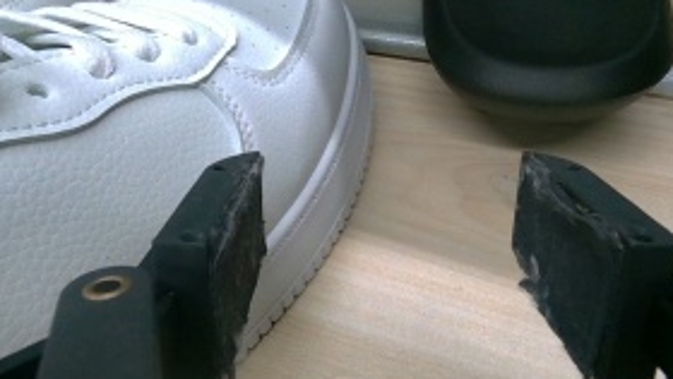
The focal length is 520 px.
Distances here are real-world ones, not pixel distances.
distance the point at [143, 145] to the point at [248, 118]:
1.3 inches
lens-to-point at [58, 41] distance:
4.9 inches
the point at [344, 123] to the point at [306, 224] dist:
1.5 inches
the point at [306, 224] depth from viewpoint:
6.1 inches
closest between the point at [623, 317] and the point at [344, 123]:
The point at [623, 317]
the point at [623, 317]–the point at [58, 41] distance:
5.1 inches
